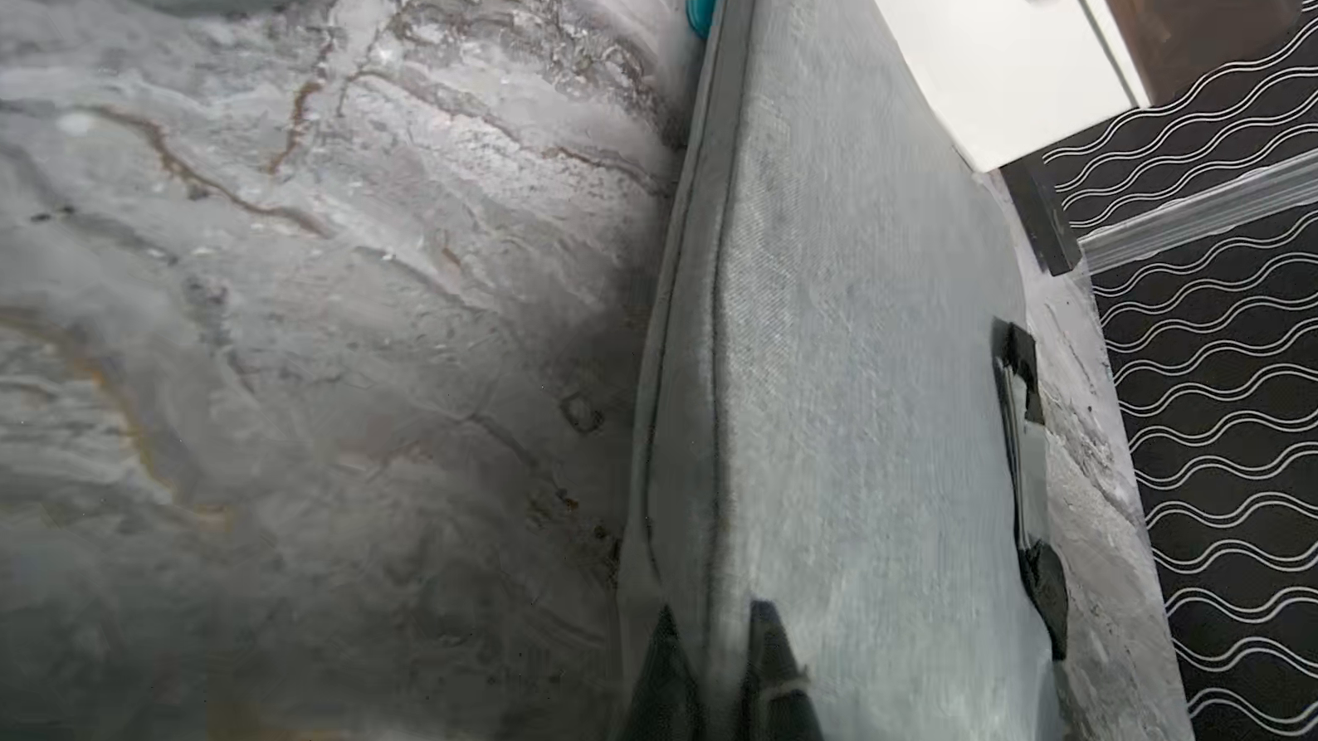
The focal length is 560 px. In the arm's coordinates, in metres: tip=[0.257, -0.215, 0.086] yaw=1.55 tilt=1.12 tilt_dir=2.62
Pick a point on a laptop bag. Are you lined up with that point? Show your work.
Laptop bag: pixel (848, 329)
Where the gripper would land if lowered straight down: (522, 638)
Offset right in the image ~ 0.073 m
Offset up in the image ~ 0.088 m
Image right, in the arm's axes = (cos(yaw), sin(yaw)) = (cos(1.55), sin(1.55)) = (0.021, 1.000)
Image up, in the arm's axes = (-sin(yaw), cos(yaw)) = (-1.000, 0.021)
Move = offset right * image right + offset up * image up = 0.073 * (0.021, 1.000) + 0.088 * (-1.000, 0.021) = (-0.086, 0.075) m
New position = tip + move = (0.257, -0.215) + (-0.086, 0.075) = (0.171, -0.140) m
Length of the move = sqrt((-0.086)**2 + 0.075**2) = 0.114 m
Lined up (within 0.02 m)? 0.114 >= 0.02, so no
